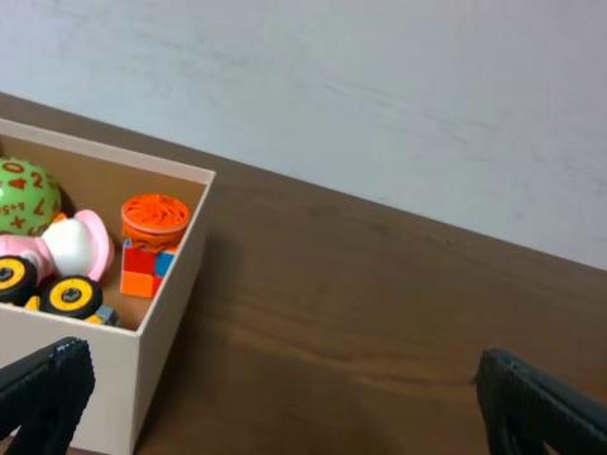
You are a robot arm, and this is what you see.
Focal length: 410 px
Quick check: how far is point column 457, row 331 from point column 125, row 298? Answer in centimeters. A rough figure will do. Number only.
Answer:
31
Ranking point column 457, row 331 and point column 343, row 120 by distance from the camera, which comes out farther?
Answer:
point column 343, row 120
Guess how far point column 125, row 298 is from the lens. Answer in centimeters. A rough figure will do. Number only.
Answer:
32
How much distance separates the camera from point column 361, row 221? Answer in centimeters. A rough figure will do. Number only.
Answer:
56
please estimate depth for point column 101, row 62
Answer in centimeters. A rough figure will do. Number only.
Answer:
56
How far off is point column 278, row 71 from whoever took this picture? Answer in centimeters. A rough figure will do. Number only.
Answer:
55
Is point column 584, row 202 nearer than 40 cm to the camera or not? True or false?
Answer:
false
